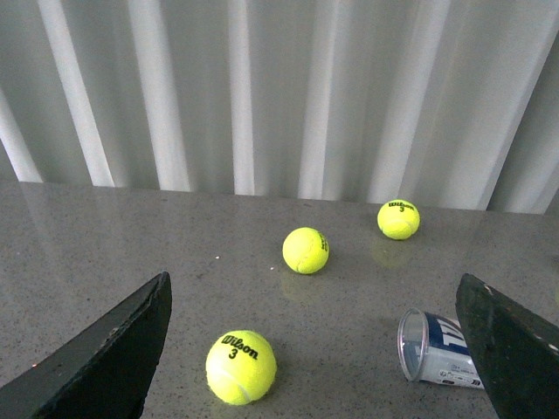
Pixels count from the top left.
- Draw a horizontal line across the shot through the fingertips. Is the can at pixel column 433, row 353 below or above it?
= below
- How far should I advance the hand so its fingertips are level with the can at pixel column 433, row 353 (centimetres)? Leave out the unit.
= 14.0
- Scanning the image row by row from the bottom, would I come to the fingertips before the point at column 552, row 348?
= no
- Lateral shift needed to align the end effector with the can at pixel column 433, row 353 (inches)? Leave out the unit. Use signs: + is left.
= -5.4
